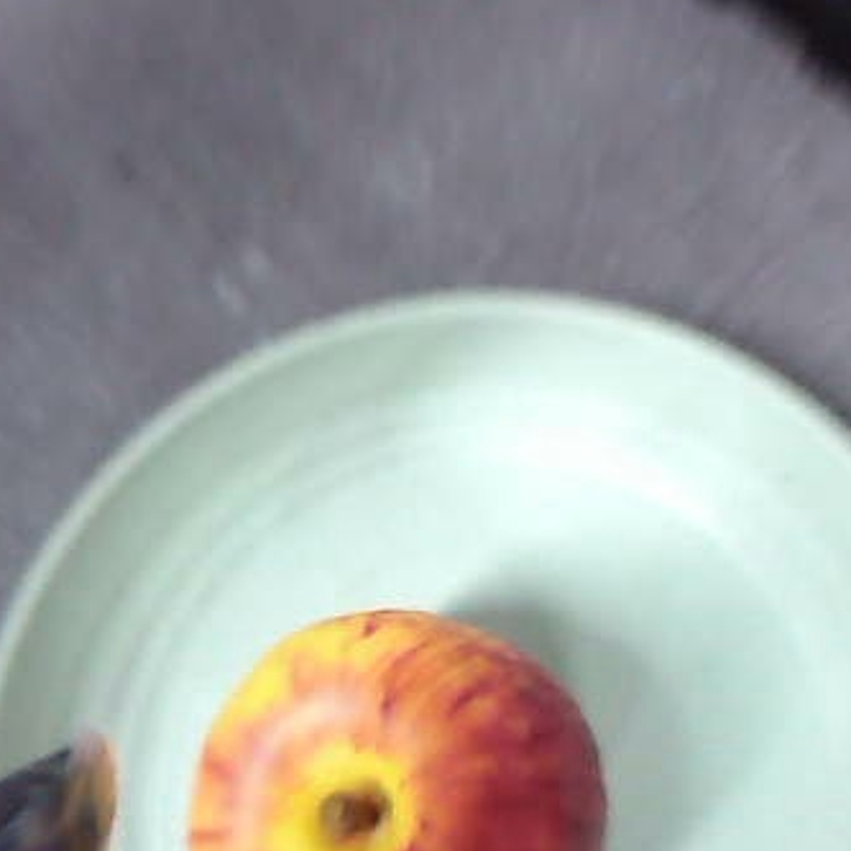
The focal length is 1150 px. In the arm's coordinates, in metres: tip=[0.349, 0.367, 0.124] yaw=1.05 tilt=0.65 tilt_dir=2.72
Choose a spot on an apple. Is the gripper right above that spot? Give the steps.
Apple: pixel (399, 813)
Where the gripper would land: (532, 790)
Gap right in the image ≈ -0.019 m
Gap up in the image ≈ -0.003 m
Image right, in the arm's axes = (cos(yaw), sin(yaw)) = (cos(1.05), sin(1.05)) = (0.498, 0.867)
Image up, in the arm's axes = (-sin(yaw), cos(yaw)) = (-0.867, 0.498)
Move = gap right × image right + gap up × image up = -0.019 × (0.498, 0.867) + (-0.003) × (-0.867, 0.498) = (-0.007, -0.018) m
New position = tip + move = (0.349, 0.367) + (-0.007, -0.018) = (0.342, 0.349) m
Distance to move = √((-0.007)² + (-0.018)²) = 0.019 m
Lined up (within 0.02 m)? 0.019 < 0.02, so yes
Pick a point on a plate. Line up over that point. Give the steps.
Plate: pixel (755, 578)
Where the gripper would land: (532, 790)
Gap right in the image ≈ 0.043 m
Gap up in the image ≈ 0.048 m
Image right, in the arm's axes = (cos(yaw), sin(yaw)) = (cos(1.05), sin(1.05)) = (0.498, 0.867)
Image up, in the arm's axes = (-sin(yaw), cos(yaw)) = (-0.867, 0.498)
Move = gap right × image right + gap up × image up = 0.043 × (0.498, 0.867) + 0.048 × (-0.867, 0.498) = (-0.020, 0.061) m
New position = tip + move = (0.349, 0.367) + (-0.020, 0.061) = (0.329, 0.428) m
Distance to move = √((-0.020)² + 0.061²) = 0.064 m
Lined up before the move (within 0.02 m)? 0.064 ≥ 0.02, so no
